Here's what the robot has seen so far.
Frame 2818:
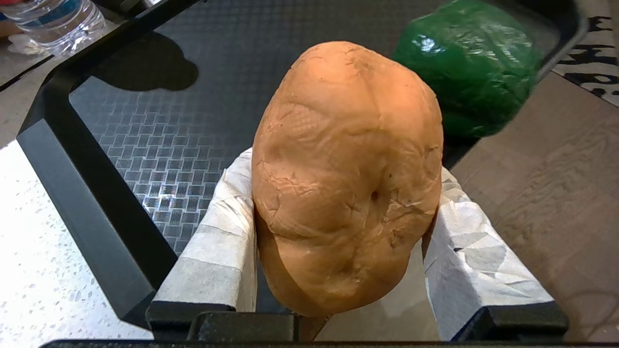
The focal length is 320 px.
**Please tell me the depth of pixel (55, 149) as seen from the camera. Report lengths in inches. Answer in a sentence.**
It's about 9.2 inches away.

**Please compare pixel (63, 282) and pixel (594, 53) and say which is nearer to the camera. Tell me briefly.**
Pixel (63, 282), it seems.

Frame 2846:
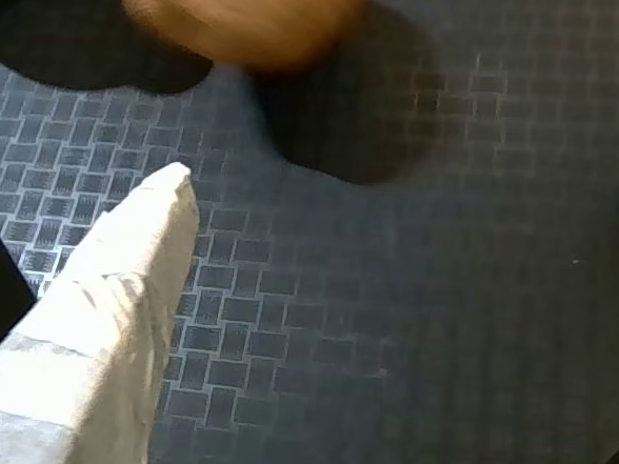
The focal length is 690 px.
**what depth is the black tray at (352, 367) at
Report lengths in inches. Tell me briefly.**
8.7 inches or so.

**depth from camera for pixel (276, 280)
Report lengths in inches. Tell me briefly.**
Depth: 9.4 inches.

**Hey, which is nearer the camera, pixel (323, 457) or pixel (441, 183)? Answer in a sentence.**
Pixel (323, 457) is nearer.

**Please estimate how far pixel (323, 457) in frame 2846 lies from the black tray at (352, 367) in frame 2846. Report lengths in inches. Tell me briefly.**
~1.1 inches

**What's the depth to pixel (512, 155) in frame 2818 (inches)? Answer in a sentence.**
That's 45.3 inches.

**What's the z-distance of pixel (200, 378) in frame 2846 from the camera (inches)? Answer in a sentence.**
The camera is 9.0 inches from pixel (200, 378) in frame 2846.

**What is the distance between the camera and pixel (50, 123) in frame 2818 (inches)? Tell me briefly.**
Roughly 9.6 inches from the viewpoint.

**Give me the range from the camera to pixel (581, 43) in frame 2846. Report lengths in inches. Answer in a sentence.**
Its depth is about 10.0 inches.

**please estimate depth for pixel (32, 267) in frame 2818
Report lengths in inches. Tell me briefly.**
Looks like 9.4 inches.

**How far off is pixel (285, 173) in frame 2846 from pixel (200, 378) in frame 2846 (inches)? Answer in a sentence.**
I'd say 3.1 inches.

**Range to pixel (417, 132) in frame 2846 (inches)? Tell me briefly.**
Estimated at 10.0 inches.

